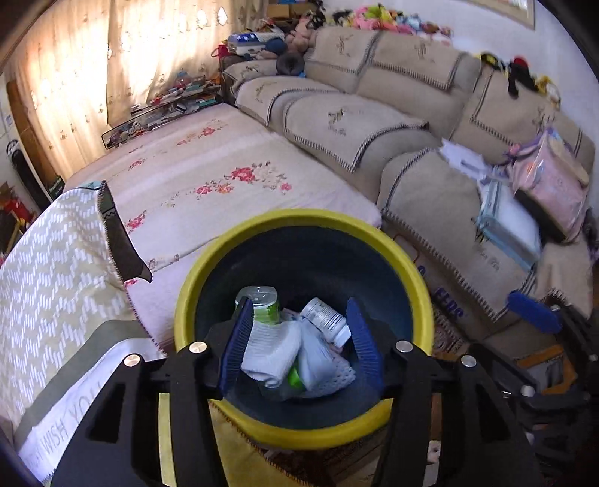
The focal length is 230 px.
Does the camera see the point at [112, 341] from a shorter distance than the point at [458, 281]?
Yep
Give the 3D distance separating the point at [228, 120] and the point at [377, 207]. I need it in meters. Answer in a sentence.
The distance is about 1.356 meters.
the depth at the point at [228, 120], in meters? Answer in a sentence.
The point at [228, 120] sits about 1.548 meters away.
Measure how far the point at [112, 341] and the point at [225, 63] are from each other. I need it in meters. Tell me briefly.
About 2.293 meters.
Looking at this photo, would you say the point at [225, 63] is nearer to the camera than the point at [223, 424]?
Nope
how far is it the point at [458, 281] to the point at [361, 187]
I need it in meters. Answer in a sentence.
The distance is about 0.544 meters.
